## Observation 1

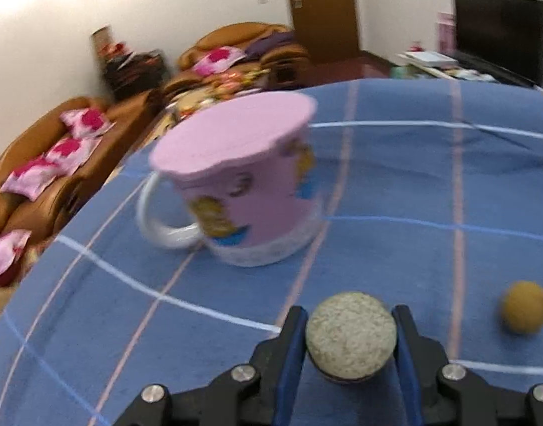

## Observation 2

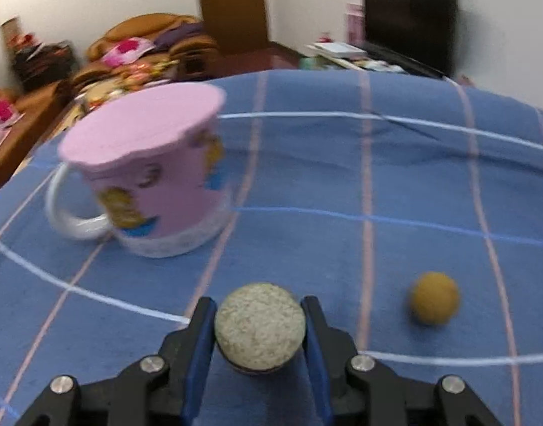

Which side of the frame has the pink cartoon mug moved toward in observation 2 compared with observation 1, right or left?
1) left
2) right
1

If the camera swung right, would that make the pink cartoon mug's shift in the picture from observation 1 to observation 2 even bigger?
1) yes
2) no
1

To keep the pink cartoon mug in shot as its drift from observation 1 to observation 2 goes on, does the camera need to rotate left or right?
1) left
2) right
1

